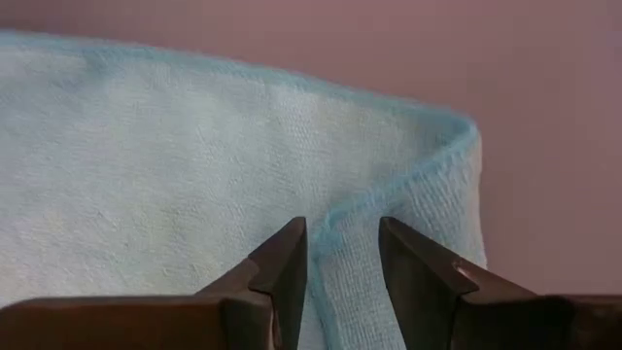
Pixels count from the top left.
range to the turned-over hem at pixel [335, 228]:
12.1 cm
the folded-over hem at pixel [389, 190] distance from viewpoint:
11.8 cm
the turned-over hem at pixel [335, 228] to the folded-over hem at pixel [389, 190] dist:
2.5 cm
